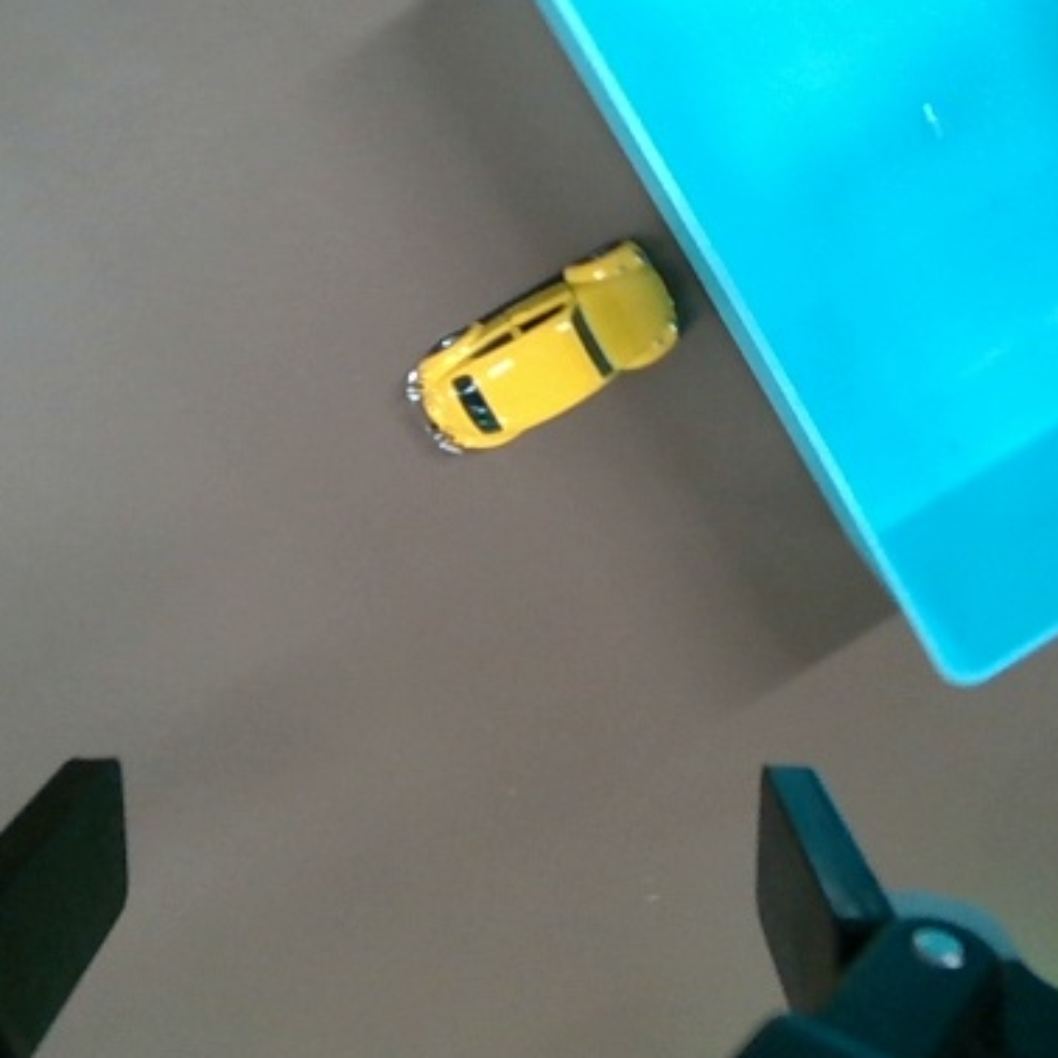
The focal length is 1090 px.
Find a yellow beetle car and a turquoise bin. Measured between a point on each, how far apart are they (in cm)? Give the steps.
Yellow beetle car: pixel (522, 365), depth ≈ 40.6 cm
Turquoise bin: pixel (986, 40), depth ≈ 42.7 cm
Gap in the image plane ≈ 22.5 cm
Depth gap = 42.7 - 40.6 = 2.1 cm
Straight-line distance = sqrt(gap in the image plane^2 + depth gap^2) = sqrt(22.5^2 + 2.1^2) = 22.6 cm
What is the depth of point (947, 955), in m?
0.102
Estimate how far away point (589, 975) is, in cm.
53.4
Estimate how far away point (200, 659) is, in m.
0.461
